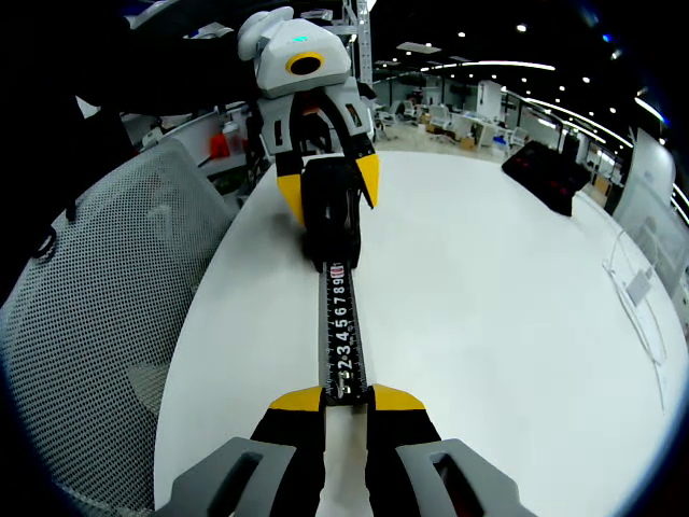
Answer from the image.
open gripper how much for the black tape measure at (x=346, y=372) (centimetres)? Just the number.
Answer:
2.1
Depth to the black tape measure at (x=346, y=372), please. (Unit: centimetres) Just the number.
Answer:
12.3
